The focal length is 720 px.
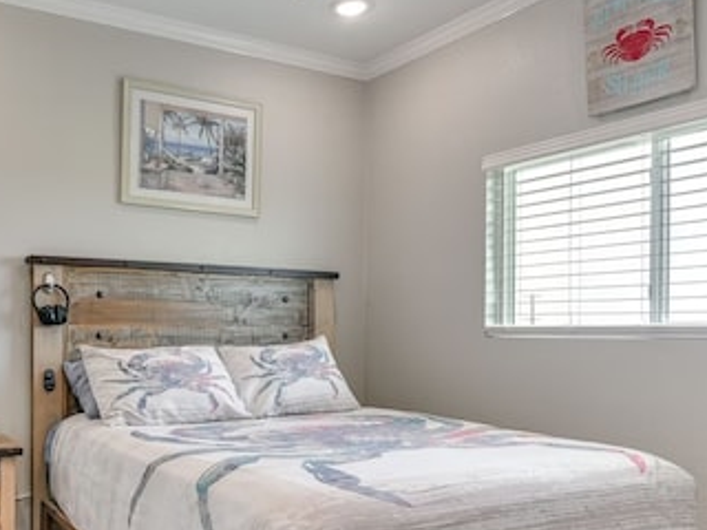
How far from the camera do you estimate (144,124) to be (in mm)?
3574

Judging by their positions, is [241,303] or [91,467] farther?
[241,303]

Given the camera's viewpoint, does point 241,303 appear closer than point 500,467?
No

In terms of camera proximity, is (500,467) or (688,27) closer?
(500,467)

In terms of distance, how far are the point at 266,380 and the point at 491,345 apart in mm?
1125

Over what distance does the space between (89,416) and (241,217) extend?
1430mm

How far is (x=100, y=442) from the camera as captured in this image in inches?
100

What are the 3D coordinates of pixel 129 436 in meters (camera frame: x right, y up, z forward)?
(-0.83, -0.64, 2.54)

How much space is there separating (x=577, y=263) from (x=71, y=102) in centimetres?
247

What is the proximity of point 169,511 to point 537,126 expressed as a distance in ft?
8.10

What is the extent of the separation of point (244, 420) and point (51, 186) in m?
1.45

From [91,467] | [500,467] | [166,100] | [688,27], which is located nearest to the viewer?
[500,467]

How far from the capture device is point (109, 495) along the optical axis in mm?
2314

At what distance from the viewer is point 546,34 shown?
3.53 m

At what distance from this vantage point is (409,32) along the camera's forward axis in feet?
13.2

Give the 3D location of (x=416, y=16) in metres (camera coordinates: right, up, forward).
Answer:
(0.29, 1.25, 3.83)

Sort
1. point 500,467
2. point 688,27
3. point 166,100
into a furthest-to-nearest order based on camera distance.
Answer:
point 166,100
point 688,27
point 500,467

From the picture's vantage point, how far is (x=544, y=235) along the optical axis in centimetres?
359

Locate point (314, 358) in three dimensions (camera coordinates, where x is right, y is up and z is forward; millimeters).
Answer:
(-204, -469, 3567)

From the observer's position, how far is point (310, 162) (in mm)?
4263

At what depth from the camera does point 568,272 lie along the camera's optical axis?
347 cm

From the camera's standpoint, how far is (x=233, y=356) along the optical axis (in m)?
3.42

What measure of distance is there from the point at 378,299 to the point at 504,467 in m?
2.35
